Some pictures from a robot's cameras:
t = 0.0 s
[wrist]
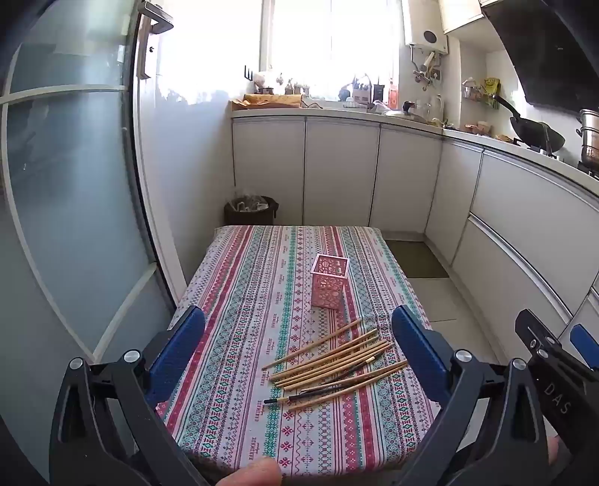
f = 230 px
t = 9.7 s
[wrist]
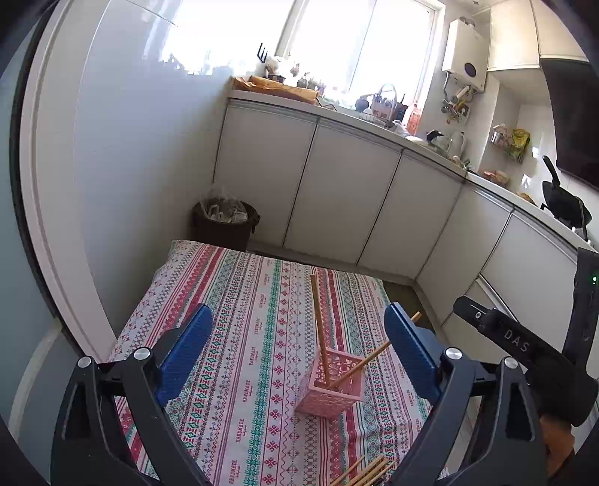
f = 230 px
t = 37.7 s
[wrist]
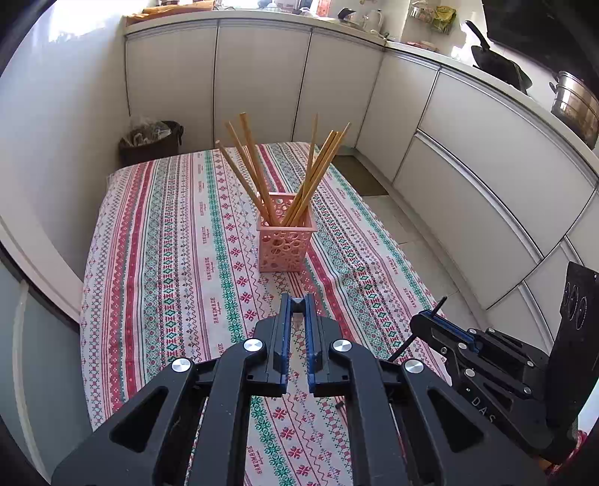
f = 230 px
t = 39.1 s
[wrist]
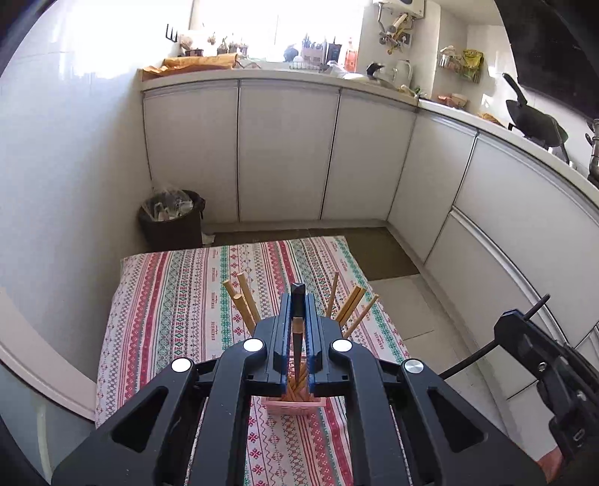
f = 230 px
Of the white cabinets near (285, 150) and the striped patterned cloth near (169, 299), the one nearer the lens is the striped patterned cloth.
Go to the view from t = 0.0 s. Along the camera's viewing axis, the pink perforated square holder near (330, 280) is 0.474 metres out.
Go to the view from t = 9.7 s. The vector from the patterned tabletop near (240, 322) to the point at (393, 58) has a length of 1.852 metres.
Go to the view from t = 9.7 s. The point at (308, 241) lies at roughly 1.135 metres from the camera.
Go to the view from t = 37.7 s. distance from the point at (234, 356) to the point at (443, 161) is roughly 0.951 metres
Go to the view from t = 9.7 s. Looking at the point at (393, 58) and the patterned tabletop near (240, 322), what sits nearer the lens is the patterned tabletop near (240, 322).
